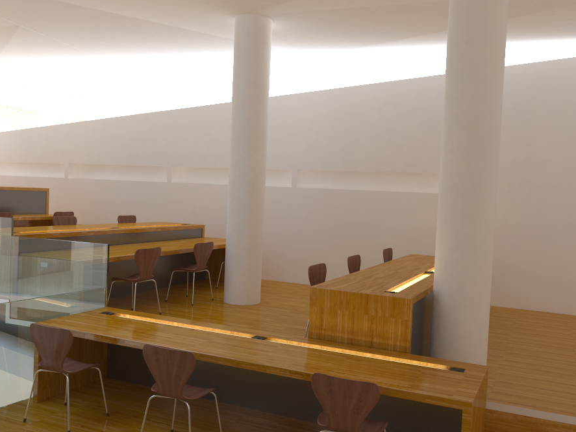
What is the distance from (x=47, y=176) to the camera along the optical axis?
10.7 metres

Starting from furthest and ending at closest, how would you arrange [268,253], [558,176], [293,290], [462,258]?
[268,253] > [293,290] > [558,176] > [462,258]

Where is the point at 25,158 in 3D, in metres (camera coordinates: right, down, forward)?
(-4.78, -1.05, 10.61)

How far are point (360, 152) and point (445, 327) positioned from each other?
400cm

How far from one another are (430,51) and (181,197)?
4.33 metres

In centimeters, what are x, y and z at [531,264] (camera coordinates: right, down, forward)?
(297, 60, 696)

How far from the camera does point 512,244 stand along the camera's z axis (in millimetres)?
7053

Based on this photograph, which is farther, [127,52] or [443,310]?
[127,52]

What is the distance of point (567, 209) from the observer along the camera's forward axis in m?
6.78

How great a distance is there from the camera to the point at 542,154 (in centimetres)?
689

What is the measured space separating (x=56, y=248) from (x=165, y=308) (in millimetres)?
1414

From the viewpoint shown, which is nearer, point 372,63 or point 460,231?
point 460,231

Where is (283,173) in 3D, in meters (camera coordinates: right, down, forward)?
(-0.07, -0.63, 8.62)

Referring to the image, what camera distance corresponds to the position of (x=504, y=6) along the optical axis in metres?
4.15

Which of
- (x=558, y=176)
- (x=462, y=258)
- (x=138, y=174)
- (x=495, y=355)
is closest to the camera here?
(x=462, y=258)

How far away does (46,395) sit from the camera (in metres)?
4.44

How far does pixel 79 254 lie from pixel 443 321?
10.4 ft

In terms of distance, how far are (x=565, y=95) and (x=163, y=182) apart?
19.5 ft

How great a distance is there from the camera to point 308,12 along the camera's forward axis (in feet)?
20.4

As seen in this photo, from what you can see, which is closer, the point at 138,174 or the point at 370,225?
the point at 370,225

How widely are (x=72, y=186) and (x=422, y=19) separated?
6729mm

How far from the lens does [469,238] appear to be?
164 inches

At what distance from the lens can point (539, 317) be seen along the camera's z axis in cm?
655
